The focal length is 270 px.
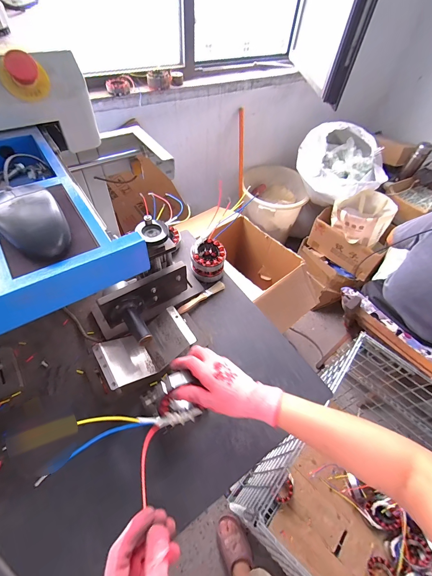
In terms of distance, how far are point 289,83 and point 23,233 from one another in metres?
1.511

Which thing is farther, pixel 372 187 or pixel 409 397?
pixel 372 187

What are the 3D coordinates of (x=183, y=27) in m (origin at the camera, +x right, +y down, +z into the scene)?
(-0.128, -1.028, 1.074)

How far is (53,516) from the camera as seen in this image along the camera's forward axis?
42.3cm

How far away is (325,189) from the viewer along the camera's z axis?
1345 millimetres

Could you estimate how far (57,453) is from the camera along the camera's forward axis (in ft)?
1.536

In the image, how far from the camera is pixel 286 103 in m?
1.509

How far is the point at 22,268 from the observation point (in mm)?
258

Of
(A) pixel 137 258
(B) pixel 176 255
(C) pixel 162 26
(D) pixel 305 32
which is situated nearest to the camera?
(A) pixel 137 258

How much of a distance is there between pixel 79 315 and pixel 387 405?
105.8 centimetres

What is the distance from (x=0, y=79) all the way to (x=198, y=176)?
46.18 inches

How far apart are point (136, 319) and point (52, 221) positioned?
0.986ft

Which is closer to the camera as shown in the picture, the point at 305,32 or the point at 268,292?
the point at 268,292

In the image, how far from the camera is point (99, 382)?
537 mm

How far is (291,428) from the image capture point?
14.42 inches

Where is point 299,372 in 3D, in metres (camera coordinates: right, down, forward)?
(0.185, 0.186, 0.599)

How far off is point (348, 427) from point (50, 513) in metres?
0.467

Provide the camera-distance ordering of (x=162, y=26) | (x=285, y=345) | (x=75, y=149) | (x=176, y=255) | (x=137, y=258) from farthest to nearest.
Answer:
(x=162, y=26)
(x=176, y=255)
(x=285, y=345)
(x=75, y=149)
(x=137, y=258)

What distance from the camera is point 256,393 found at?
15.06 inches

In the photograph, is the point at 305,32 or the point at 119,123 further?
the point at 305,32

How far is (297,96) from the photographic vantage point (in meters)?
1.494

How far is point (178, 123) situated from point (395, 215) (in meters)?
1.094

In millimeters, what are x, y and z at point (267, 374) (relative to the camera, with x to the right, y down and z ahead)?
(112, 188, 594)
